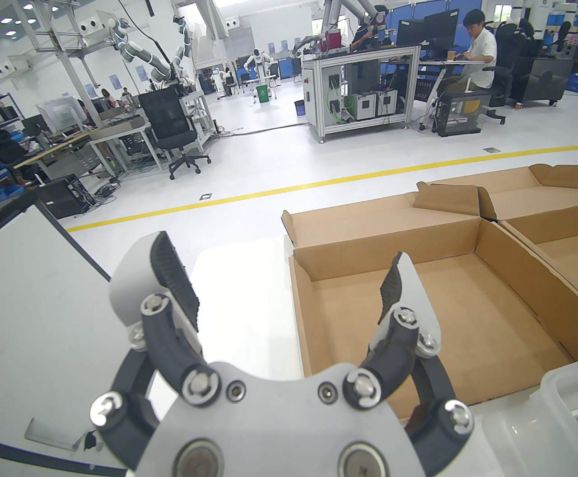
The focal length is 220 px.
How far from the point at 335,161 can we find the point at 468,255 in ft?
7.217

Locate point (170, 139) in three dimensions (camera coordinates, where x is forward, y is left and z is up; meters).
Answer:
(2.712, 1.426, 1.309)

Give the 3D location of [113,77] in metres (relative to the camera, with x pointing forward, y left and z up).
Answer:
(3.523, 2.964, 2.873)

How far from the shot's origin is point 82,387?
409 mm

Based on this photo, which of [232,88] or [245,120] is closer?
[245,120]

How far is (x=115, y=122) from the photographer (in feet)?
10.008

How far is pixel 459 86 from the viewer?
2.386m

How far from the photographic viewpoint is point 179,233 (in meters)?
1.858

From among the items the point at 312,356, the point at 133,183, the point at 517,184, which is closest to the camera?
the point at 312,356

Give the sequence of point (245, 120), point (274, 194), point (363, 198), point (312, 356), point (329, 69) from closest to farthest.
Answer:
point (312, 356), point (363, 198), point (274, 194), point (329, 69), point (245, 120)

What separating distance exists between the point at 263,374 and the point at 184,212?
2.103m

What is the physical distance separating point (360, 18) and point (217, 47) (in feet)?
11.310

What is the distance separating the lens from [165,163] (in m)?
3.322

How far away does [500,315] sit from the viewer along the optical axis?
0.269 metres

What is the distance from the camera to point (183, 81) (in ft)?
10.549

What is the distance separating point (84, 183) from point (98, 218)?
5.532 ft

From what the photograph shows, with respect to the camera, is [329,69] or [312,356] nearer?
[312,356]

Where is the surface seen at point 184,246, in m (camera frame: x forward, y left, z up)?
(1.712, 0.781, -0.044)

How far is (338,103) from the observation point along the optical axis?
2.695 m

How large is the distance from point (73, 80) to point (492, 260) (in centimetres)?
479.9

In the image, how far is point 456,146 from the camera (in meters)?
2.191

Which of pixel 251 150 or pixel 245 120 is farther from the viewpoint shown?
pixel 245 120

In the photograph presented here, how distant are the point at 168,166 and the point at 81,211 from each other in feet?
4.140
